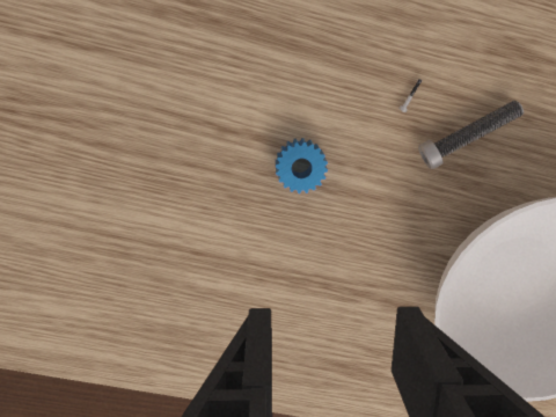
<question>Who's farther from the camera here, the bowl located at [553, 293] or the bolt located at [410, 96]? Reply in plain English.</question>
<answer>The bowl, by depth.</answer>
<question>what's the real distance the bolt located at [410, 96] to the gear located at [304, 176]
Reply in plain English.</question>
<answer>0.086 m</answer>
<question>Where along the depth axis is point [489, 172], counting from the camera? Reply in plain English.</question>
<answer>Roughly 0.307 m.</answer>
